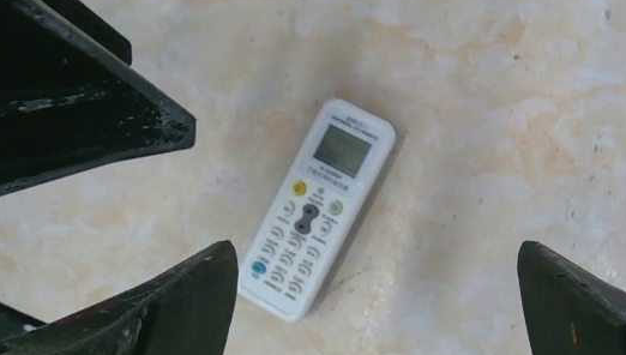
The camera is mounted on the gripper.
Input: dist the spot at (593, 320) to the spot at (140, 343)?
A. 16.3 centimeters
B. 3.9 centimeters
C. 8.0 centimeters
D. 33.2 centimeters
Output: C. 8.0 centimeters
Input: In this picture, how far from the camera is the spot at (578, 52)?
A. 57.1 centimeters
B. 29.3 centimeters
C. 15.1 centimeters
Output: B. 29.3 centimeters
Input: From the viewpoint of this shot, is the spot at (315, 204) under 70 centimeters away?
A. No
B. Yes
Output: B. Yes
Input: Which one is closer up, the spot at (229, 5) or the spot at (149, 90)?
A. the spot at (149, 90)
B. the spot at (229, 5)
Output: A. the spot at (149, 90)
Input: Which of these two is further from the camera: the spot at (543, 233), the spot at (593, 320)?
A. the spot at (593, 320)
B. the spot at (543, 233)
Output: B. the spot at (543, 233)
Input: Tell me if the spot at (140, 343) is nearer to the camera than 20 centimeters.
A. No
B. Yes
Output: B. Yes
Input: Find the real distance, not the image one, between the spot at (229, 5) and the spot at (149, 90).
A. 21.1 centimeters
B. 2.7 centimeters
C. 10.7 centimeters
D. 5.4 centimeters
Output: A. 21.1 centimeters
